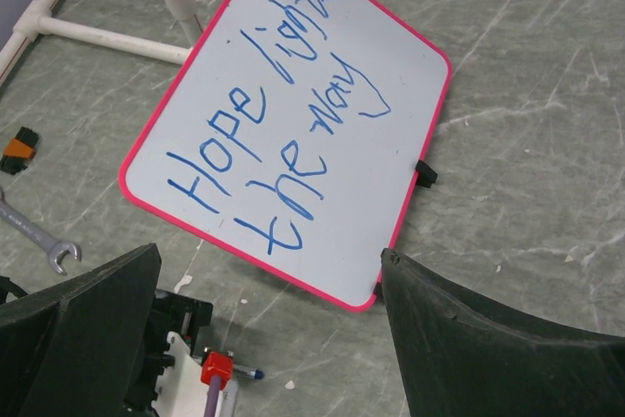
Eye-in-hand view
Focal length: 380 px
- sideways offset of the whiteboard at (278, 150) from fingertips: 2mm right
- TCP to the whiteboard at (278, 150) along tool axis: 207mm
